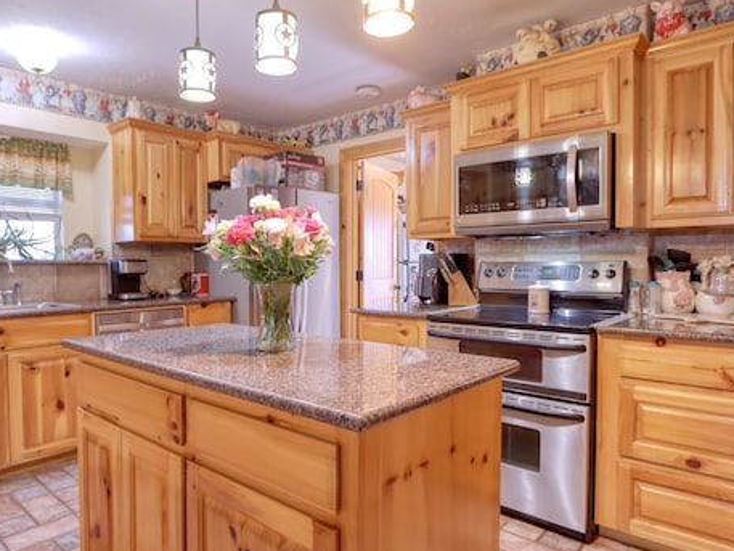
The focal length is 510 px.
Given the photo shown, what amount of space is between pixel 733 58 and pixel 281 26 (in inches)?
75.7

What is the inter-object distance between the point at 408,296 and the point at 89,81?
118 inches

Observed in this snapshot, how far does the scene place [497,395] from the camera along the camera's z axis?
1350mm

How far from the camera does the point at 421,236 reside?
3255mm

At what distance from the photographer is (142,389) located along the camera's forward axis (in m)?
1.37

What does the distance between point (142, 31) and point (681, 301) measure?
9.90 feet

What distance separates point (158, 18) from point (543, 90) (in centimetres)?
198

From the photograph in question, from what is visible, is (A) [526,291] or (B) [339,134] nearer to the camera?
(A) [526,291]

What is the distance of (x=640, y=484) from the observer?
7.06ft

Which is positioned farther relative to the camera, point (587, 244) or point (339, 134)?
point (339, 134)

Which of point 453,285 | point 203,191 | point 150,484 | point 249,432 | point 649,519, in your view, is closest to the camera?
point 249,432

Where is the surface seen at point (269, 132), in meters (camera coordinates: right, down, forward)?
(-0.92, -1.33, 4.66)

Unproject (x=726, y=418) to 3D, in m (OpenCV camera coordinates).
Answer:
(1.31, 0.52, 1.96)

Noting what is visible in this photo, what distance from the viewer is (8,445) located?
2.63 metres

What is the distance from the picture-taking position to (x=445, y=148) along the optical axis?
124 inches

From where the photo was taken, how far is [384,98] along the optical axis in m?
3.85

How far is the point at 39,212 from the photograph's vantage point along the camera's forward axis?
3.46 m

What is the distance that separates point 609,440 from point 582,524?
1.25 ft

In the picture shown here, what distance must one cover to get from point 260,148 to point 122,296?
159 centimetres

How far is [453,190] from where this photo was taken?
2.92 metres

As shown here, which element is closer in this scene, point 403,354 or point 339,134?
point 403,354

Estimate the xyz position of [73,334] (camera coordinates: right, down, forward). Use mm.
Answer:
(-1769, 357, 2921)

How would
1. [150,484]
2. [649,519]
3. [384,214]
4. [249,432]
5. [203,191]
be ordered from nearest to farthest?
[249,432] → [150,484] → [649,519] → [203,191] → [384,214]
